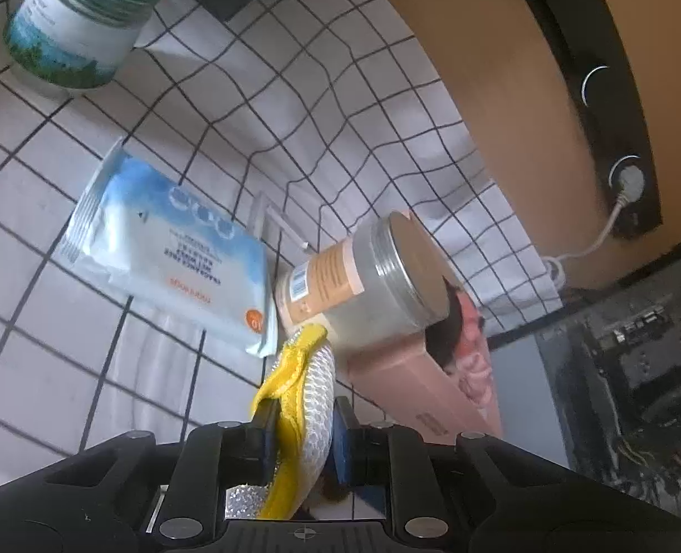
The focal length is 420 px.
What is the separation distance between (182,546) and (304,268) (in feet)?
0.721

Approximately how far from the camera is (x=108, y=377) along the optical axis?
0.157 meters

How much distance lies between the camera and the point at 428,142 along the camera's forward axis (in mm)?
399

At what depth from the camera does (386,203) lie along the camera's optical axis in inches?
18.16

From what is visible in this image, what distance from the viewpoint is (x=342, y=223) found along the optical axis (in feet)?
1.422

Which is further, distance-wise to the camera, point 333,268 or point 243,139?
point 243,139

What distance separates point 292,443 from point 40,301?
0.122m

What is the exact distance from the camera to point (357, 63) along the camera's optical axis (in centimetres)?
35.2

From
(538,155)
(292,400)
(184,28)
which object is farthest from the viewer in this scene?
(538,155)

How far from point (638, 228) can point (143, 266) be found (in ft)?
1.941

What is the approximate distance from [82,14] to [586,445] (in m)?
0.630

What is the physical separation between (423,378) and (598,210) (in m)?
0.367

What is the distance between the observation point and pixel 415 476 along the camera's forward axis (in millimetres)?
75

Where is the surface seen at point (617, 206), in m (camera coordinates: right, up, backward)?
(0.330, 0.088, -0.413)

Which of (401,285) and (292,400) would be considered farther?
(401,285)

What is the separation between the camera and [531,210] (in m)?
0.490

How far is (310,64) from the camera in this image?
0.329 meters

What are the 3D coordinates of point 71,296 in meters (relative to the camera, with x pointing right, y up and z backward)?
(-0.119, -0.007, -0.158)

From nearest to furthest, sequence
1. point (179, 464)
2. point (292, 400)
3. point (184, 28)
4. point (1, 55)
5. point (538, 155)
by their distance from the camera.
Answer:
point (179, 464) < point (292, 400) < point (1, 55) < point (184, 28) < point (538, 155)

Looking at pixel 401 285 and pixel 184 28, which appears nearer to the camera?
pixel 401 285

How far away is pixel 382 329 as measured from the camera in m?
0.246

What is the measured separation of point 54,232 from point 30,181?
31 mm

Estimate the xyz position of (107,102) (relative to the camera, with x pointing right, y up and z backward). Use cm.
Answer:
(-14.8, 11.7, -22.4)
